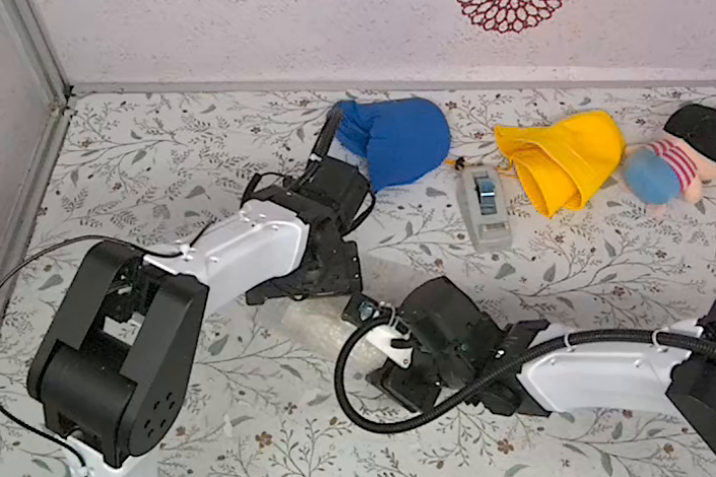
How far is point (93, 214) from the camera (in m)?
1.08
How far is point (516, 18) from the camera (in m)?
1.20
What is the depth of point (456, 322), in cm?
71.9
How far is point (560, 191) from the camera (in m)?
1.05
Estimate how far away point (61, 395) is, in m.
0.52
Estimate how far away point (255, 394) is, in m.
0.91
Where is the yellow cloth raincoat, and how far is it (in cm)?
(561, 161), 104.5 cm
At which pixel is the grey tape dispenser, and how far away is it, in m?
(485, 187), 1.050 m
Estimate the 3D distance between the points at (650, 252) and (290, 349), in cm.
50.4
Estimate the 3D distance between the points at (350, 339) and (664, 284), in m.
0.47
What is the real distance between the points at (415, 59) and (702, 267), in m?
0.54
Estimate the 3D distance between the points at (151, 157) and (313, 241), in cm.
52.9
